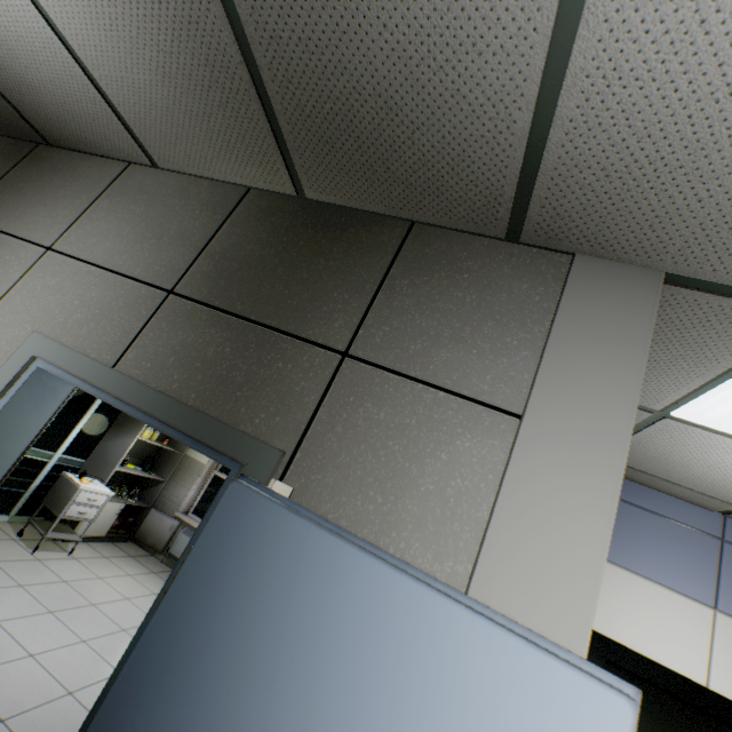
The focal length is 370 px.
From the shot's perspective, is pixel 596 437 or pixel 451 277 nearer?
pixel 596 437

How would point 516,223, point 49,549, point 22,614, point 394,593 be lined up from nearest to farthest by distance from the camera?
point 394,593 → point 516,223 → point 22,614 → point 49,549

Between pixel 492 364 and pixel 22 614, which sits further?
pixel 22 614

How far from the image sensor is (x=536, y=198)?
4.11 feet

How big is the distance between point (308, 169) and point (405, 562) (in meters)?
1.56

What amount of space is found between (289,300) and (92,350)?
910 millimetres

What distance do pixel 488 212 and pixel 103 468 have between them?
20.7 feet

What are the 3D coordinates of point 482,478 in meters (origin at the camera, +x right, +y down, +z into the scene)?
(0.35, 0.34, 1.12)

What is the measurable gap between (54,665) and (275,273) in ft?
12.5

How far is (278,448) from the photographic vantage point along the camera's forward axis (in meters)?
1.23

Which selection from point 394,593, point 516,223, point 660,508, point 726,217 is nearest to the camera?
point 394,593

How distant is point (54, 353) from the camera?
5.23ft

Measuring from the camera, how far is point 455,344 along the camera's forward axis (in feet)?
4.35

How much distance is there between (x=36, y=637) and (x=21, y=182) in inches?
145

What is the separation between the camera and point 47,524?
4.75 m

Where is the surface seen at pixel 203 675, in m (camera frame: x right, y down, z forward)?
(-0.40, 0.77, 0.91)

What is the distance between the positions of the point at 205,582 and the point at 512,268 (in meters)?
1.47

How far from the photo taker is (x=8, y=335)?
1738mm

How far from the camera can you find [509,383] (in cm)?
123

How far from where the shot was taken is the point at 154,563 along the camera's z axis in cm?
584

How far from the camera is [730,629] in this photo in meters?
2.56

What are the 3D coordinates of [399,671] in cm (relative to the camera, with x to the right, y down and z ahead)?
(8, 68, 82)

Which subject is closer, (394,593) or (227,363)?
(394,593)
